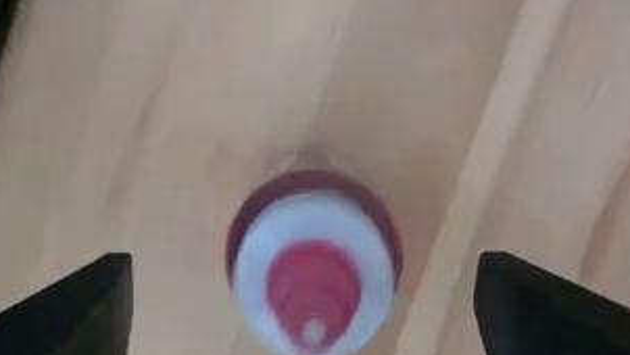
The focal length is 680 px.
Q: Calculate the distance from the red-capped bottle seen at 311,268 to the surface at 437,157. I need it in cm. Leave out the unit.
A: 11.0
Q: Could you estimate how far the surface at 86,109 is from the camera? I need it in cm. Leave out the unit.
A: 21.0
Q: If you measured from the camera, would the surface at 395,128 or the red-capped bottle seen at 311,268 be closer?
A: red-capped bottle seen at 311,268
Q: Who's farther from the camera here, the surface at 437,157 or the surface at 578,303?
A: surface at 437,157
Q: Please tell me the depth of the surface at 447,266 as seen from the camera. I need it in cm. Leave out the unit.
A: 21.5
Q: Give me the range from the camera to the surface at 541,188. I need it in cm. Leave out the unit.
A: 21.4
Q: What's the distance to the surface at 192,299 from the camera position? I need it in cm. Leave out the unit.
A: 21.5
